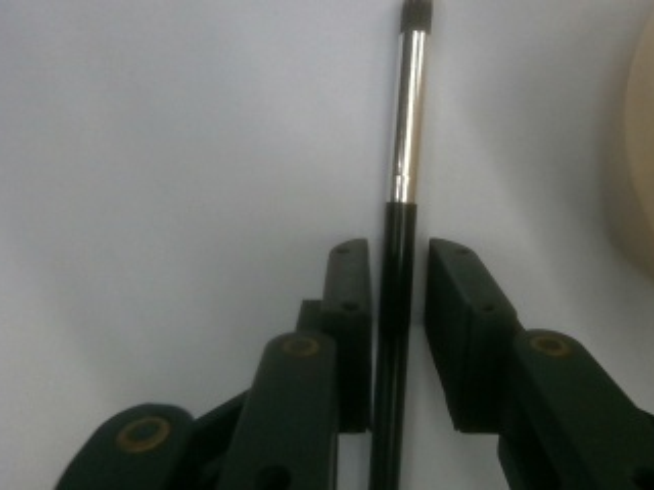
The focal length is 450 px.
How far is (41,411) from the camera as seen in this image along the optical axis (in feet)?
0.392

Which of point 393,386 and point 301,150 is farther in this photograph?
point 301,150

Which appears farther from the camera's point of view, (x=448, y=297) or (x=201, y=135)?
(x=201, y=135)

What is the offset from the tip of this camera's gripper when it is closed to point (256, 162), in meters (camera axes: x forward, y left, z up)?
(0.003, 0.034, 0.027)

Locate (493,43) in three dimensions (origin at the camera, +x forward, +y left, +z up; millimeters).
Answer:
(109, -42, 51)

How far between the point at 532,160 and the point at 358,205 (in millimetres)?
46

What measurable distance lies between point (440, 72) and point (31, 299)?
0.393ft

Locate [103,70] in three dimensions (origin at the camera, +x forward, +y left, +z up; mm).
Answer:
(116, 57, 44)

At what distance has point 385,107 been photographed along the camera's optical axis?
112 mm

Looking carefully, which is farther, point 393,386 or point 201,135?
point 201,135

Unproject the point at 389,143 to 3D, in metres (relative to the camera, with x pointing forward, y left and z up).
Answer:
(0.112, -0.016, 0.026)

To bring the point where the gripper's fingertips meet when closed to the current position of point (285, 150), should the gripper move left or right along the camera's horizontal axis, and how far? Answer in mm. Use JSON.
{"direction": "left", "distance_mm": 27}

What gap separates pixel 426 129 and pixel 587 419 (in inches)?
3.12

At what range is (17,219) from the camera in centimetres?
11.9

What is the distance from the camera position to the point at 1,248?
4.69 inches

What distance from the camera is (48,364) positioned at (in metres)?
0.119

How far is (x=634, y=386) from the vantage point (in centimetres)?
10.9

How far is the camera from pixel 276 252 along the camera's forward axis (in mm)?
114

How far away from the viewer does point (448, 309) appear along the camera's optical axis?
0.079 meters

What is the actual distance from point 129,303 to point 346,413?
0.070 meters

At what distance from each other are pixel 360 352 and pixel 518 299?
59mm

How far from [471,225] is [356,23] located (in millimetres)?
59

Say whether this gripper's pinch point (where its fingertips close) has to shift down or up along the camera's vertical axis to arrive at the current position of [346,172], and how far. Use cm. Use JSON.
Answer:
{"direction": "up", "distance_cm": 2.5}

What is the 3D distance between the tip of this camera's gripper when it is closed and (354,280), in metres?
0.034

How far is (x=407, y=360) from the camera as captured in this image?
93 mm
